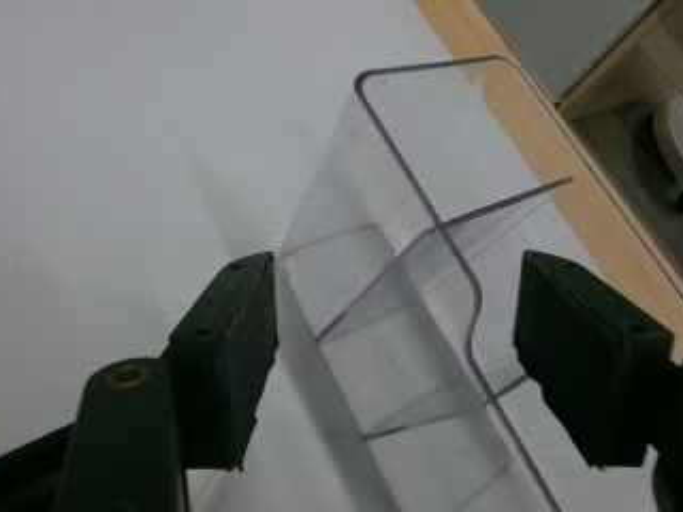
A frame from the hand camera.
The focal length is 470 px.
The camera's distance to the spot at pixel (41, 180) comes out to 18.1 centimetres.
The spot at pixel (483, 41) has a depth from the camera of 36.5 centimetres.
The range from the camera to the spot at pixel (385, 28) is 29.5 centimetres.
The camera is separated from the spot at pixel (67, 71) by 20.6 centimetres.
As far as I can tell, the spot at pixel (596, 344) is 7.3 centimetres from the camera.
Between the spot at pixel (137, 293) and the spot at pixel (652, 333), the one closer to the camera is the spot at pixel (652, 333).
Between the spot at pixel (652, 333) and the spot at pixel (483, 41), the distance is 35.6 centimetres.
